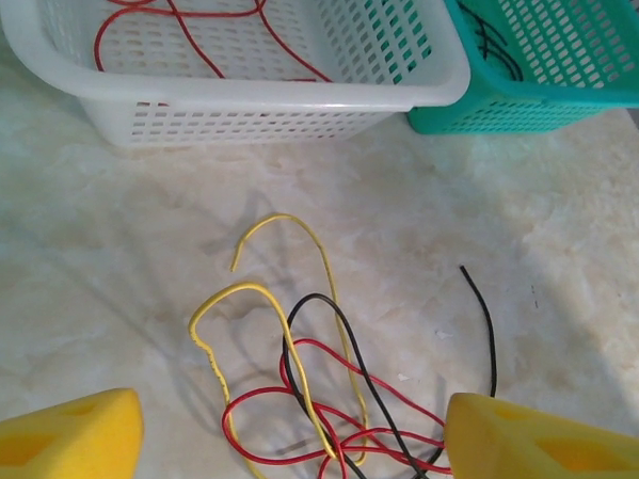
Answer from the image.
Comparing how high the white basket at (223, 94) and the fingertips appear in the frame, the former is higher.
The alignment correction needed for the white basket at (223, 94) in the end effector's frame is 1.3 inches left and 2.2 inches up.
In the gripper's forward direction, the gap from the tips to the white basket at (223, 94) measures 5.6 inches.
